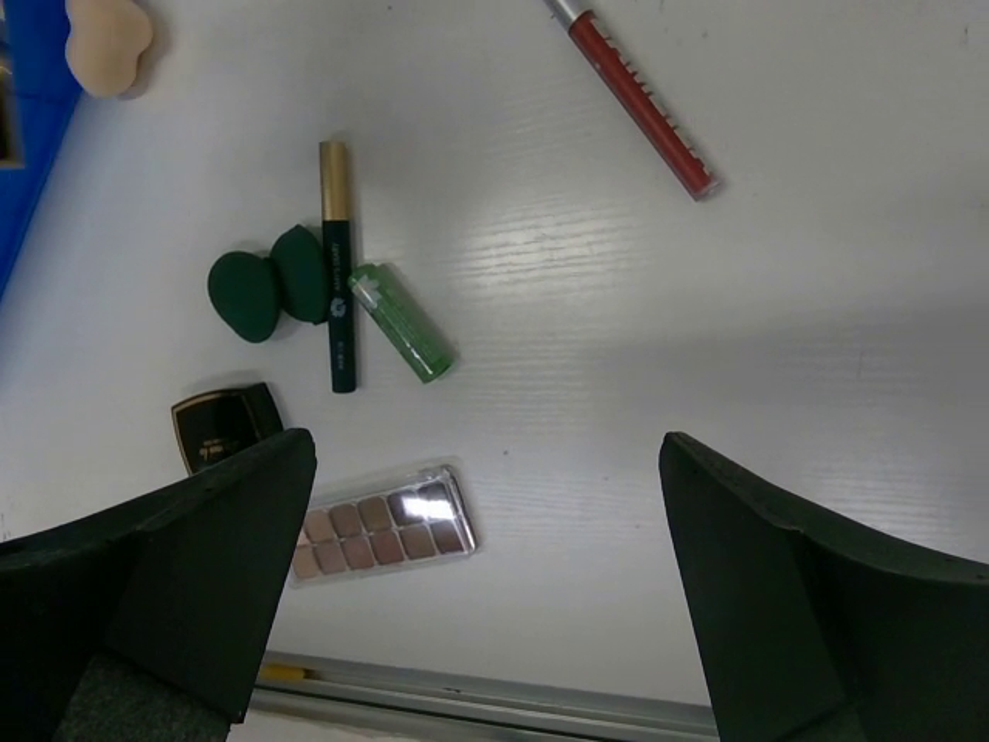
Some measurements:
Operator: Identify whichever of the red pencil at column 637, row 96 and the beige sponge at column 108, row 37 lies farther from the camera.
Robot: The beige sponge
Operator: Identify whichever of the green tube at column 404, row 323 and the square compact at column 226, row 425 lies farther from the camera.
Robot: The square compact
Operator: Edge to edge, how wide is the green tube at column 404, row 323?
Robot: 0.022 m
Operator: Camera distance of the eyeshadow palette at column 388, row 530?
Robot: 0.344 m
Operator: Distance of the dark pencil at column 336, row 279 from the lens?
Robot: 0.316 m
